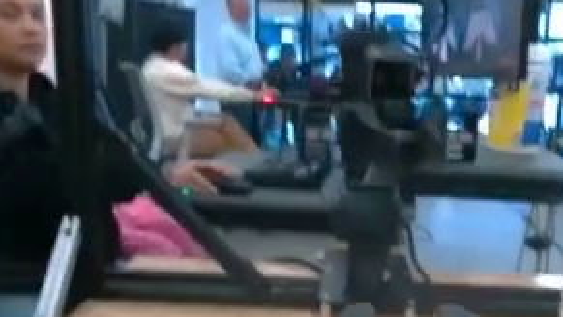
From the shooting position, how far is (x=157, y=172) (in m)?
0.81

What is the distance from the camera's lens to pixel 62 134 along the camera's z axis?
776mm

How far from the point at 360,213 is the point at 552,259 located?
2.755 feet

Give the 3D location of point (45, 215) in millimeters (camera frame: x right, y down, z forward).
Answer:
(-340, 86, 955)

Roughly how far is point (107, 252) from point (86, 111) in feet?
0.62

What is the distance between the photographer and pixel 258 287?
0.80 metres

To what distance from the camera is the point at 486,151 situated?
1.22 metres

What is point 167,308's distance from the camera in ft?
2.59

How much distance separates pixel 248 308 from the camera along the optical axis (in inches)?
31.10

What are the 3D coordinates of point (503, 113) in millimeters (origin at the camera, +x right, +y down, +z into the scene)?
(435, -89, 1199)

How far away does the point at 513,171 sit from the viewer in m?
1.07

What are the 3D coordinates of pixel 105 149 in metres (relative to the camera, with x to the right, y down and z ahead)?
(-0.211, -0.008, 0.798)

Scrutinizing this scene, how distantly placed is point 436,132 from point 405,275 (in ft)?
0.86

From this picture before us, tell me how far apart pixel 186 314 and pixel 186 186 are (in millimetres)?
390

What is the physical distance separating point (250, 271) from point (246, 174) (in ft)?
1.27

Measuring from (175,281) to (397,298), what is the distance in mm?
290

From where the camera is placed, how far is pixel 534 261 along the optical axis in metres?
1.40

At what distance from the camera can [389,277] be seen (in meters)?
0.78
